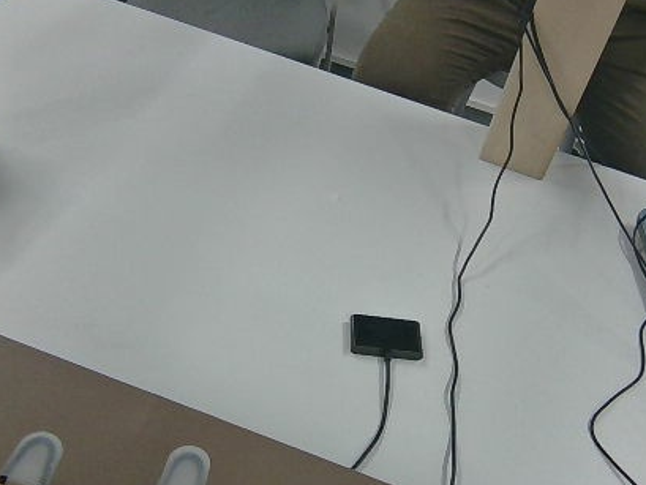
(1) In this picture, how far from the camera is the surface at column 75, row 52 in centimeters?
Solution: It's roughly 103.9 cm from the lens.
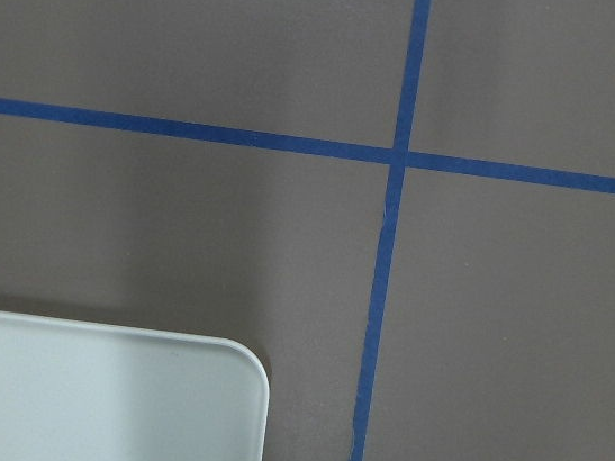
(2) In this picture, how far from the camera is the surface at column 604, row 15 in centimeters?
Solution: It's roughly 32.0 cm from the lens.
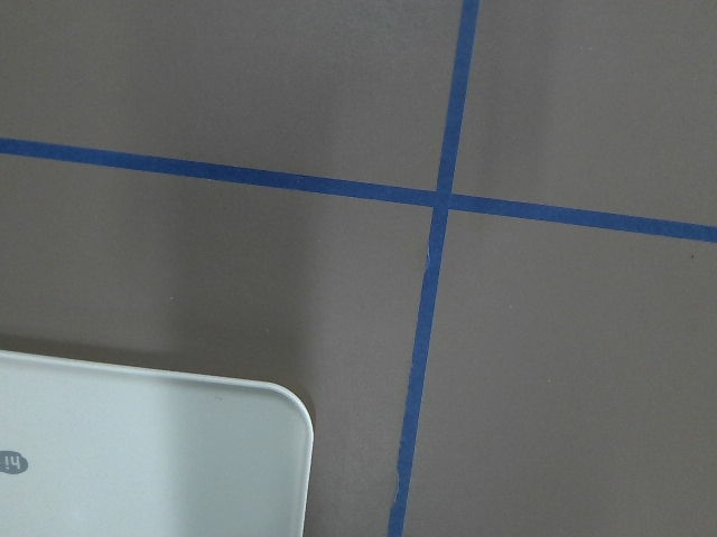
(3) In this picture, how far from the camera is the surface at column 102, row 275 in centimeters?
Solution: It's roughly 33.6 cm from the lens.
